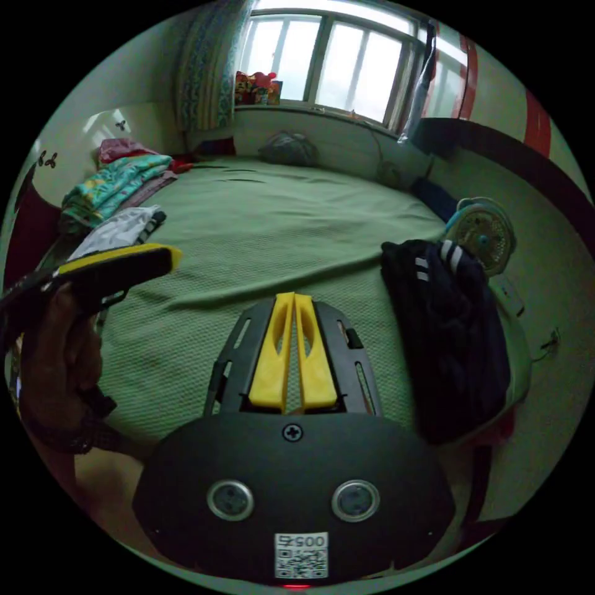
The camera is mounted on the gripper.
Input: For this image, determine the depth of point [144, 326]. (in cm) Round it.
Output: Roughly 21 centimetres from the viewpoint.
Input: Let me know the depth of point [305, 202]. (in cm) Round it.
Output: It's 54 centimetres away.
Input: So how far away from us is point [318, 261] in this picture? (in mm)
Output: Somewhere near 356 millimetres.
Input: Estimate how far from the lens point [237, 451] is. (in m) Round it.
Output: Estimated at 0.04 metres.
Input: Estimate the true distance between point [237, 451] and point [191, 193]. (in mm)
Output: Looks like 781 millimetres.
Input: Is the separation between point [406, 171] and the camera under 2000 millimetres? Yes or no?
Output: Yes
